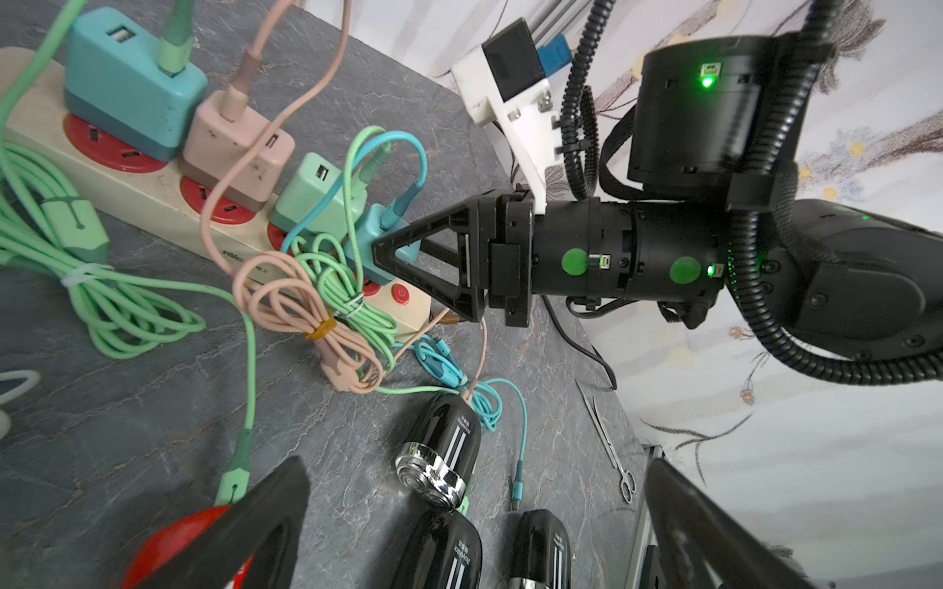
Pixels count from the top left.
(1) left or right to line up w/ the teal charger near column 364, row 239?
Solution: left
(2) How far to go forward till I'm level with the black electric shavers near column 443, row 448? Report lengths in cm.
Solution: 10.0
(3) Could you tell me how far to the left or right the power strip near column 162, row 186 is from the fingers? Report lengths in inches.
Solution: left: 6.4
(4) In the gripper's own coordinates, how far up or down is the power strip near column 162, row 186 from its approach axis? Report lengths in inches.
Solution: up: 2.2
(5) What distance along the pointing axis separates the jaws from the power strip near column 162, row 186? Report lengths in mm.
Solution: 111
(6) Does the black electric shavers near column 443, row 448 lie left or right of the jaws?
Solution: left
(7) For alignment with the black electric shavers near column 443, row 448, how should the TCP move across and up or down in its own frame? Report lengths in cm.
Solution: left: 2.5 / down: 11.2
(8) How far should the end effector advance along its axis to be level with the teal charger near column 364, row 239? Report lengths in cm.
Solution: 12.4
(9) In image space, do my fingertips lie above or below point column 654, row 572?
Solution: above
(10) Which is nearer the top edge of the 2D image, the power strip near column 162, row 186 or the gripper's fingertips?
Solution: the power strip near column 162, row 186
